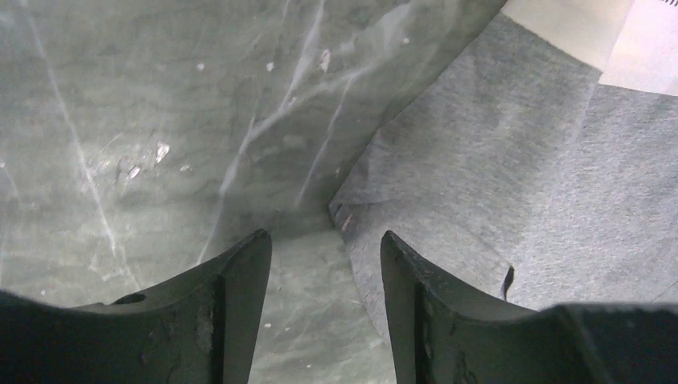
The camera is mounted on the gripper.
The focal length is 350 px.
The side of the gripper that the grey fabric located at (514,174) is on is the right.
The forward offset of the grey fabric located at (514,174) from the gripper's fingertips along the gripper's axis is 4 centimetres.
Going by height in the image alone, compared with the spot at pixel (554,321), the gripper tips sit higher.
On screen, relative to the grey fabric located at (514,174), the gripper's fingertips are lower.
